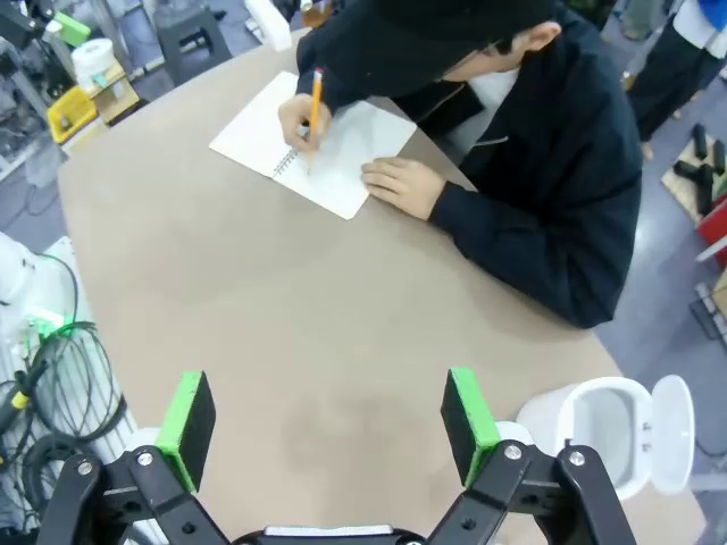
The offset in depth of the open spiral notebook at (262, 142) relative to the white round bin at (615, 437) is twenty-one centimetres.
Looking at pixel (669, 133) and pixel (650, 133), the one further back is pixel (669, 133).
Of pixel (100, 149) and pixel (150, 47), the one sitting further away is pixel (150, 47).
Of pixel (543, 196) and pixel (603, 442), the shallower in depth is pixel (603, 442).
By my estimate, pixel (190, 341) is fifty-two centimetres from the camera.
The white round bin at (615, 437) and the open spiral notebook at (262, 142) are sixty-six centimetres apart.
The estimated distance from pixel (669, 133) to pixel (100, 149) is two hundred sixty-two centimetres.
The actual distance between pixel (150, 47) and pixel (190, 341) is close to two hundred twenty-seven centimetres.
